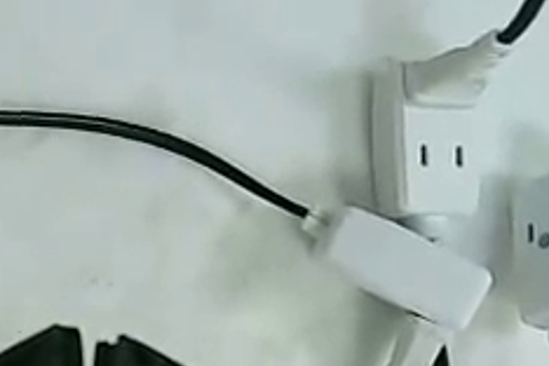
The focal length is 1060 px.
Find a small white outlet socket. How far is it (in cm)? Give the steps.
Pixel: (428, 174)
Edge pixels: (375, 140), (475, 137)
Size in pixels = √((475 − 375)² + (140 − 137)²) = 100 px
True size ≈ 3.2 cm
Distance = focal length × true size / size in pixels = 1060 × 3.2 / 100 = 33.9 cm
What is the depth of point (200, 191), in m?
0.35
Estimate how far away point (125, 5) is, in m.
0.35
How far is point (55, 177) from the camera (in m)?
0.34
